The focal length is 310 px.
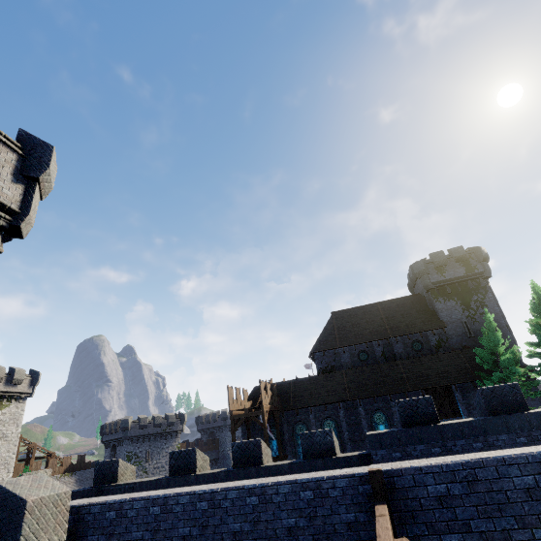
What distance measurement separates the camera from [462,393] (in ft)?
93.7

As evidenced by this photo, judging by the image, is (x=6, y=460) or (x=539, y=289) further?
(x=6, y=460)

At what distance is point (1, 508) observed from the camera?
782 centimetres

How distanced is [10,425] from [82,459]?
13.0 meters

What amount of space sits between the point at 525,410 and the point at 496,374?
1739 cm

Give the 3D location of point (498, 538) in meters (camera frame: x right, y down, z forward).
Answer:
(5.06, 5.95, 6.50)

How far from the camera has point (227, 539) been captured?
7.94 metres

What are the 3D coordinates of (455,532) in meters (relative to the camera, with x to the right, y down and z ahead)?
(4.23, 6.02, 6.75)

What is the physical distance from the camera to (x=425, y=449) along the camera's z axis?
10436 millimetres

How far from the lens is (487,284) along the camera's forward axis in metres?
35.7

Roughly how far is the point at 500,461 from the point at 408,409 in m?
4.64

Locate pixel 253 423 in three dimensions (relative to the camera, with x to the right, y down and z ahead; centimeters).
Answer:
(-177, 1668, 3290)

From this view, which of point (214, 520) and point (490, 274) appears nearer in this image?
point (214, 520)

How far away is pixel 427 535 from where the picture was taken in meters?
6.87

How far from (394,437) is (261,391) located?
17.6m

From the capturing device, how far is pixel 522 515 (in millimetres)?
6554

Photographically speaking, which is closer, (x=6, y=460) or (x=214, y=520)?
(x=214, y=520)

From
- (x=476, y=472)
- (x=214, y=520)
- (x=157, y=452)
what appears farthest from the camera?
(x=157, y=452)

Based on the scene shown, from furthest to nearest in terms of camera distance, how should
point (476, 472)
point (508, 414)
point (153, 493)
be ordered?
point (508, 414) > point (153, 493) > point (476, 472)

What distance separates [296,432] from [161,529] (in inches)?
1002

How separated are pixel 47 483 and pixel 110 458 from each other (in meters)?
55.8

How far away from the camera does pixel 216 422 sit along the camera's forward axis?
212 ft

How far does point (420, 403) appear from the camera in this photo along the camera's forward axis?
38.0 feet
